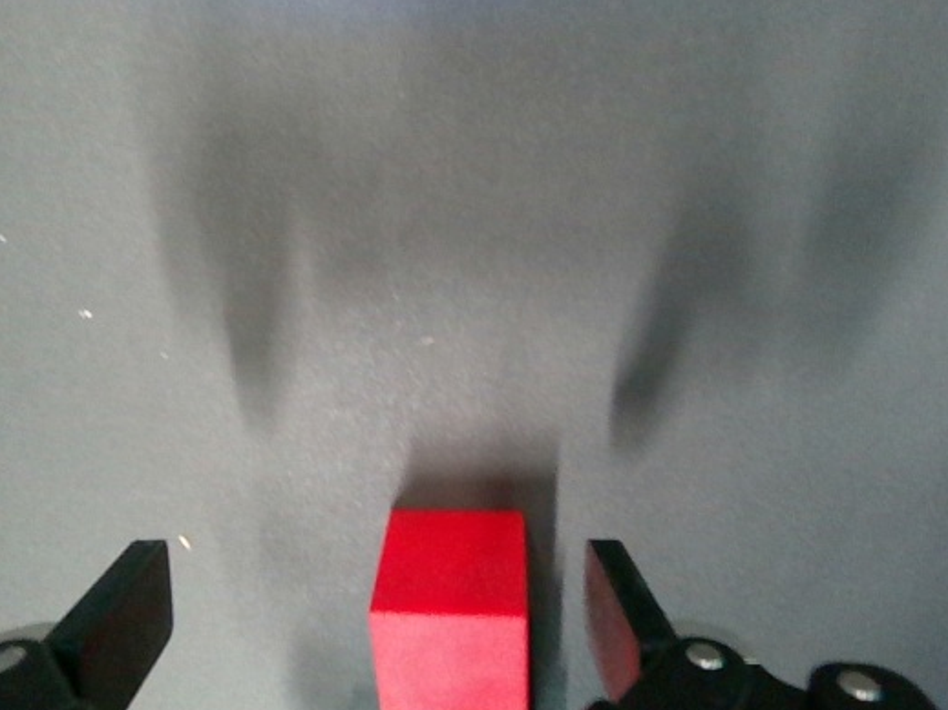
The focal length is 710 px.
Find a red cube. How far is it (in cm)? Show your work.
Location: (448, 614)
Edge pixels: (369, 616), (528, 616)
Size in the image = 528 - 369 = 159 px
True size ≈ 3.4 cm
Depth = focal length · true size / size in the image = 710 · 3.4 / 159 = 15.2 cm
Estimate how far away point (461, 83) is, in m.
0.138
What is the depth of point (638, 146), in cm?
14.0
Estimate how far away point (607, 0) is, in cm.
13.0
